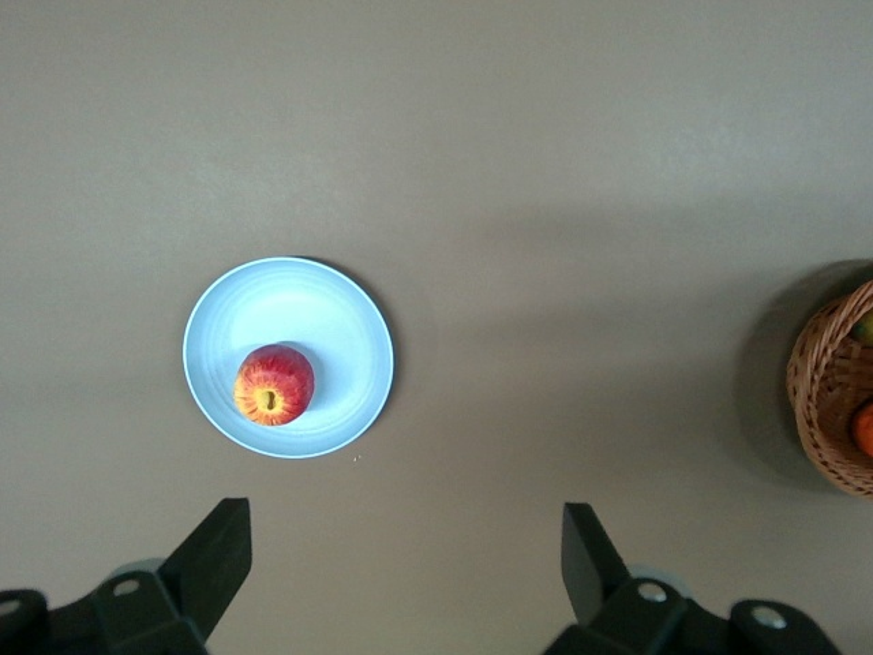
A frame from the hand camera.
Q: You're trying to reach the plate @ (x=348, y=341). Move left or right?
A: left
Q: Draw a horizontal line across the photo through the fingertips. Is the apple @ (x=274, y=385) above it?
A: yes
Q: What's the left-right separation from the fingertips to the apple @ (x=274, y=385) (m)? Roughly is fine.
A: left by 0.14 m
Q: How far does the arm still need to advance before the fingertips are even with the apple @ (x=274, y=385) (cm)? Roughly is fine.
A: 30 cm
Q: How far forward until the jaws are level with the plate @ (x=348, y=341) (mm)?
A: 355 mm
